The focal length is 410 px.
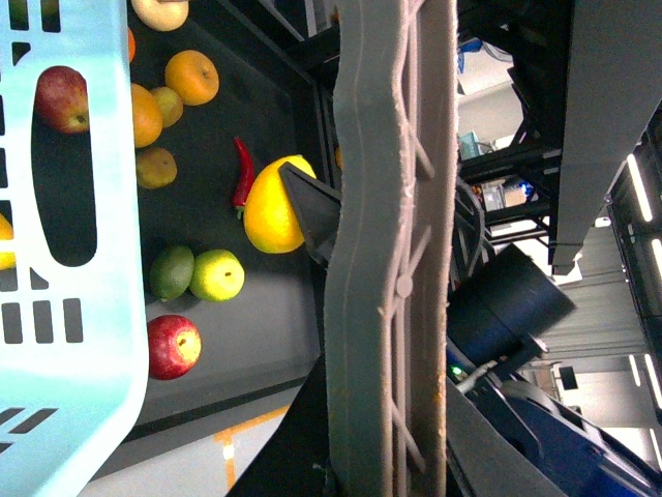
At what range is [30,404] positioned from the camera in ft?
0.667

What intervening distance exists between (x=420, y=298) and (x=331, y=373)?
19 millimetres

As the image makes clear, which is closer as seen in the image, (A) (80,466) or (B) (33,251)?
(A) (80,466)

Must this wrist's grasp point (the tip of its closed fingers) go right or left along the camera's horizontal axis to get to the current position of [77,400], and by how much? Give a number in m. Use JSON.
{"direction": "left", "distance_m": 0.138}

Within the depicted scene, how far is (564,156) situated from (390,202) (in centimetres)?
78.0

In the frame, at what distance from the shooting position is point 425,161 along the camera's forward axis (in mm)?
69

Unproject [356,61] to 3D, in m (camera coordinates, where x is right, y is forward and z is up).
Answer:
(0.004, 0.068, 0.031)

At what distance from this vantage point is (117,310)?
0.743 ft

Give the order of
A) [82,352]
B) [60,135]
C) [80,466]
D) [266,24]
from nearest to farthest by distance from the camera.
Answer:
1. [80,466]
2. [82,352]
3. [60,135]
4. [266,24]

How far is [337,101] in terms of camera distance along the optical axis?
0.071 m

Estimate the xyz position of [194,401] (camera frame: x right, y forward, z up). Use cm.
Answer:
(-19.1, 57.8, -20.9)

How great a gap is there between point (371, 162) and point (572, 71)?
49.7 cm

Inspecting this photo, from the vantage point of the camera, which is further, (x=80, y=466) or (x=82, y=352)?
(x=82, y=352)

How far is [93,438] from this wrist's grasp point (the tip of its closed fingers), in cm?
15.7

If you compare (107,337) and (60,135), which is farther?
(60,135)

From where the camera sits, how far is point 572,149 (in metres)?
0.675

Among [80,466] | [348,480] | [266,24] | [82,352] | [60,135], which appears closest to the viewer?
[348,480]

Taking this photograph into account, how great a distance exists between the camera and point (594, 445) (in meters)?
0.227

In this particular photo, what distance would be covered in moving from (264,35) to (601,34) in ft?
2.184

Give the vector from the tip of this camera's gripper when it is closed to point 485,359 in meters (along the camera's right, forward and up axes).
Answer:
(0.084, 0.145, -0.043)

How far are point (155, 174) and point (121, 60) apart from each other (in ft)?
1.162

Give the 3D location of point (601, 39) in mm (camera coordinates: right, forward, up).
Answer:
(260, 392, 204)

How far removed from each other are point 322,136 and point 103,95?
2.659 feet

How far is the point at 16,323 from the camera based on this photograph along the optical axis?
0.749 ft

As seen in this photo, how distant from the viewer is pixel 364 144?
0.067 m

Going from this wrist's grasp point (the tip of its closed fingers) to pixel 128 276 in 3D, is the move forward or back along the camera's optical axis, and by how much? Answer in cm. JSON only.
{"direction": "forward", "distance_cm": 12.6}

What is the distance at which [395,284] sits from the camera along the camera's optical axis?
64mm
